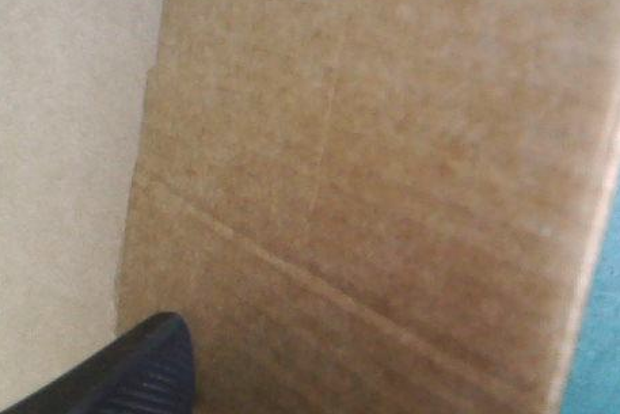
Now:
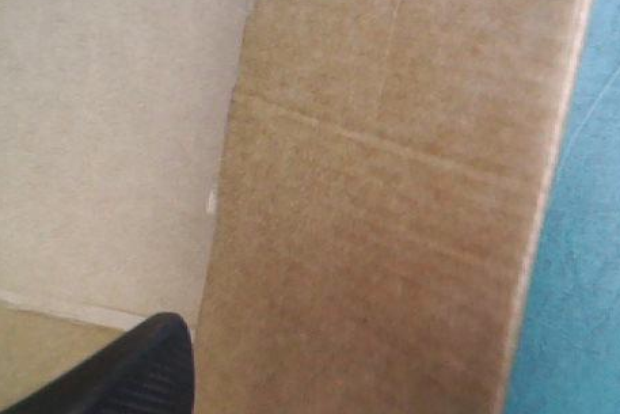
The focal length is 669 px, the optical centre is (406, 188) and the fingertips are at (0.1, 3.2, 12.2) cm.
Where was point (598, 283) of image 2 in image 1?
[593, 376]
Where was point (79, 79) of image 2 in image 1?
out of view
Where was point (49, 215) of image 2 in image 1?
out of view
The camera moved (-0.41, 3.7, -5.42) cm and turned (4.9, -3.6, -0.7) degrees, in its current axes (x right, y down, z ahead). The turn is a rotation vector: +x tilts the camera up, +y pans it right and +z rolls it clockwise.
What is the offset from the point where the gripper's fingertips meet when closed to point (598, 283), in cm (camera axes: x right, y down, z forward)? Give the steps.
Same point in image 1: (593, 376)
Lens distortion: small
With the camera's turn undone = (593, 376) rotated by (-4.9, 3.6, 0.7) degrees = (643, 447)
Shift in y = 447 - 283 = 164 px
Pixels from centre = 447 - 188 = 259 px
Depth = (focal length * move down - pixels from centre * move ahead) / shift = (669 * 3.7 - 259 * (-5.42)) / 164 = (2475.3 - (-1403.78)) / 164 = 3879.08 / 164 = 23.7 cm
Right of the camera = (x - centre x) * depth / focal length = (598 - 406) * 23.7 / 669 = 6.8 cm
Down from the camera = (y - centre y) * depth / focal length = (283 - 188) * 23.7 / 669 = 3.4 cm
From the fingertips = (right, down, depth) - fingertips = (6.8, 3.4, 23.7) - (0.1, 3.2, 12.2) = (6.7, 0.2, 11.5) cm
Would the fingertips close on that exact spot? no
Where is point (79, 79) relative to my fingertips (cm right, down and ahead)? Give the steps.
Same point in image 1: out of view, so can't triangulate
Depth ≈ 24.4 cm
Right of the camera = (x - centre x) * depth / focal length = (79 - 406) * 24.4 / 669 = -11.9 cm
Down from the camera = (y - centre y) * depth / focal length = (79 - 188) * 24.4 / 669 = -4.0 cm
From the fingertips = (right, down, depth) - fingertips = (-11.9, -4.0, 24.4) - (0.1, 3.2, 12.2) = (-12.0, -7.2, 12.2) cm
Would the fingertips close on that exact spot? no
